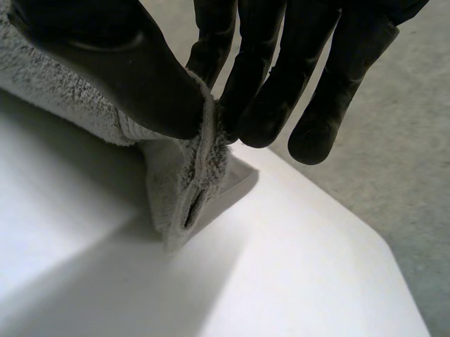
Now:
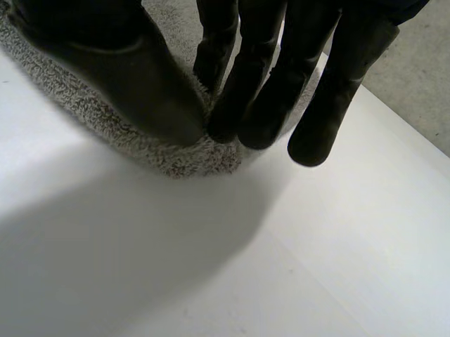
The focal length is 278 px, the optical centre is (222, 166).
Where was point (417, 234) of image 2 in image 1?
[260, 245]
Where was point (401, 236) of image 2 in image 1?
[244, 247]
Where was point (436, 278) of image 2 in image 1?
[269, 275]
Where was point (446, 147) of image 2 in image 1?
[311, 176]
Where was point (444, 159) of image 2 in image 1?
[310, 185]
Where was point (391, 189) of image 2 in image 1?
[246, 212]
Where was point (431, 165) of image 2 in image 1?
[295, 191]
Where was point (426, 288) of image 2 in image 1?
[256, 284]
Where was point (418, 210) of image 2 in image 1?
[268, 226]
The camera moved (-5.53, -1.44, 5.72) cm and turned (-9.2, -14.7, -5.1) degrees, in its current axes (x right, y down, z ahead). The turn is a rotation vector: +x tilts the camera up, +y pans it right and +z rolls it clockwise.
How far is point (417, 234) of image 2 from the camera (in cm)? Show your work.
Match in image 1: (260, 245)
Lens distortion: small
With the camera's turn undone = (260, 245) rotated by (9.2, 14.7, 5.1) degrees = (329, 208)
Shift in x = 329 − 417 = -88 px
Pixels from centre = 329 − 222 = 107 px
Depth = (focal length × move right − pixels from centre × move ahead) / shift = (278 × (-5.53) − 107 × 5.72) / (-88) = (-1537.34 − 612.04) / (-88) = -2149.38 / (-88) = 24.4 cm
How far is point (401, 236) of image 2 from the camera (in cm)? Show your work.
Match in image 1: (244, 247)
Lens distortion: small
With the camera's turn undone = (244, 247) rotated by (9.2, 14.7, 5.1) degrees = (311, 208)
Shift in x = 311 − 401 = -90 px
Pixels from centre = 311 − 222 = 89 px
Depth = (focal length × move right − pixels from centre × move ahead) / shift = (278 × (-5.53) − 89 × 5.72) / (-90) = (-1537.34 − 509.08) / (-90) = -2046.42 / (-90) = 22.7 cm
